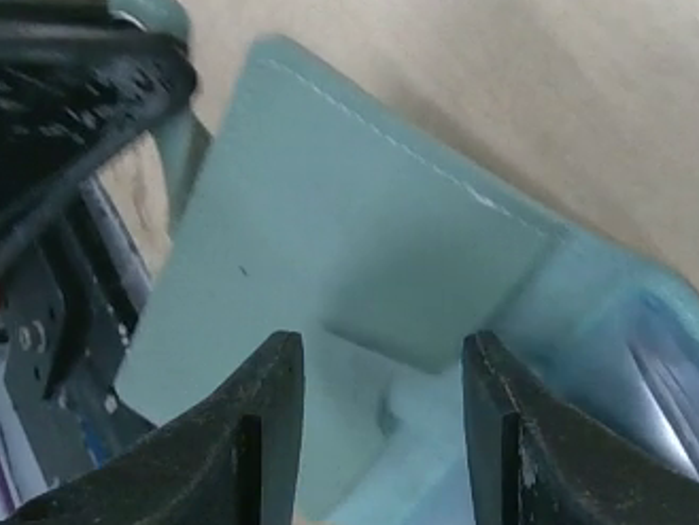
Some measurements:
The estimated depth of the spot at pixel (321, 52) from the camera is 20cm.
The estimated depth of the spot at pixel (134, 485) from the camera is 8cm.
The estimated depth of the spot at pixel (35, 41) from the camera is 14cm.
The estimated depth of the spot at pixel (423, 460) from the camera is 17cm.
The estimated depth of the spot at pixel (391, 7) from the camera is 18cm.
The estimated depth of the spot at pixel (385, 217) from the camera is 14cm.
